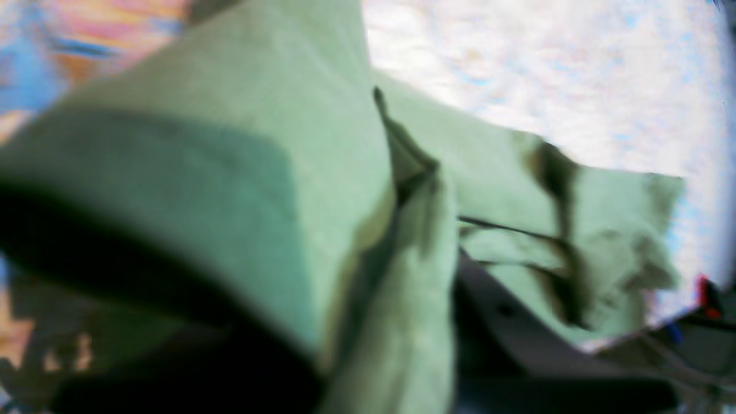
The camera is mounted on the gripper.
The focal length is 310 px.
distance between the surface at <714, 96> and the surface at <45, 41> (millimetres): 899
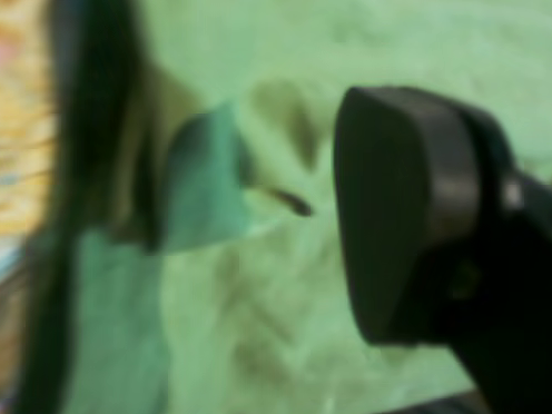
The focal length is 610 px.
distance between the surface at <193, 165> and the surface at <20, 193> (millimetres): 44
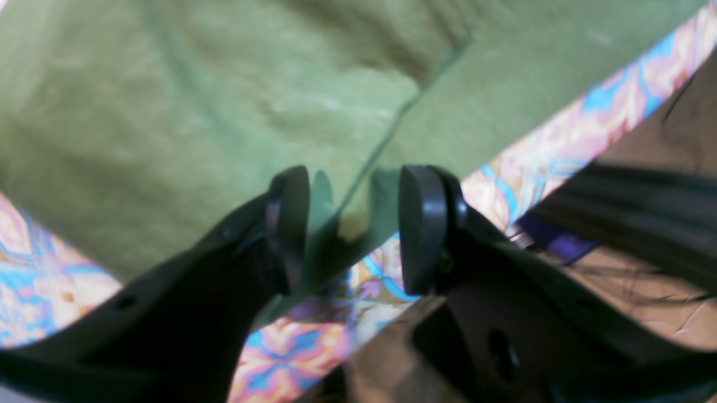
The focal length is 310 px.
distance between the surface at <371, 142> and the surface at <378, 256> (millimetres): 62
